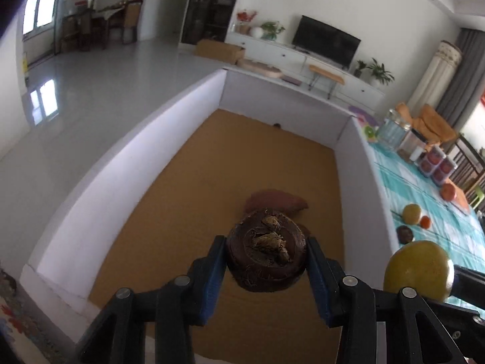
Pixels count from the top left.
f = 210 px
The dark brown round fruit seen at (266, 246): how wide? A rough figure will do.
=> 41 mm.
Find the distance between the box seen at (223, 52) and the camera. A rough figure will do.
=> 2213 mm.
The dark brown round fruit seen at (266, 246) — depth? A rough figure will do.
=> 100 mm.
